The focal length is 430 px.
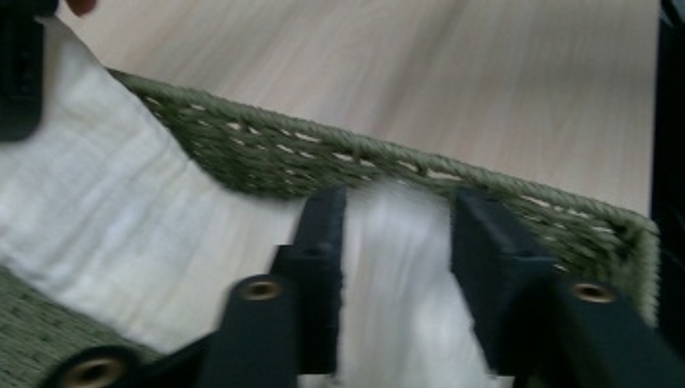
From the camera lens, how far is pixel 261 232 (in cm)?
20.1

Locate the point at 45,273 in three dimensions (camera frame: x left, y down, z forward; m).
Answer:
(0.108, 0.029, 0.159)

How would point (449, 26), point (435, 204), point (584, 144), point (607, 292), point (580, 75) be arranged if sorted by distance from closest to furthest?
1. point (607, 292)
2. point (435, 204)
3. point (584, 144)
4. point (580, 75)
5. point (449, 26)

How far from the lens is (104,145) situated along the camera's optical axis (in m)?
0.16

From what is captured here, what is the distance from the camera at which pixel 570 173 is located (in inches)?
11.77

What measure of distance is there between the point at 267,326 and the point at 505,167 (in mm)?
277

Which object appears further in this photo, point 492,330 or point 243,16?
point 243,16

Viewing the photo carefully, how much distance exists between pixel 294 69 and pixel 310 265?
1.002 ft

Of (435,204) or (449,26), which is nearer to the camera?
(435,204)

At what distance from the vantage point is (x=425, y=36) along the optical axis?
369 millimetres

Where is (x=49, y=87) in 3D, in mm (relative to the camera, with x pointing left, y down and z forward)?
(101, -37, 152)

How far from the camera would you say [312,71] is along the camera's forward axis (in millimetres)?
353

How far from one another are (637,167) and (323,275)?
315mm

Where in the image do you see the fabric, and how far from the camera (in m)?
[241,255], 0.195 m

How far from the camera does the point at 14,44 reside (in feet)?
0.43

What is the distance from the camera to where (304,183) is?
0.692 feet

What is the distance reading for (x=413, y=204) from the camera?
184 millimetres
